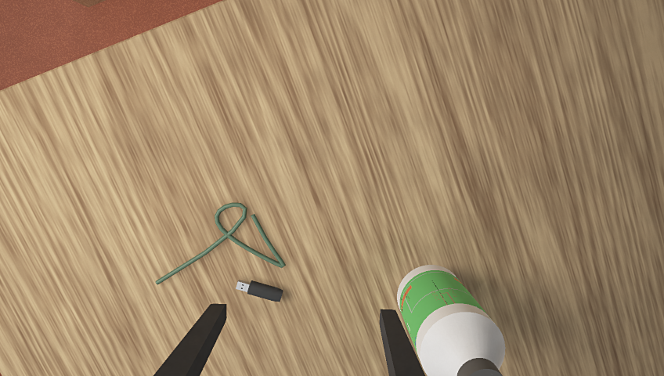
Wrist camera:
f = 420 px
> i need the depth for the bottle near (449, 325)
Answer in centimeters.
About 31.9 cm.
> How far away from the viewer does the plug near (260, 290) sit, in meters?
About 0.414 m.
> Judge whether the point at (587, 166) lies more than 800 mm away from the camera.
No.
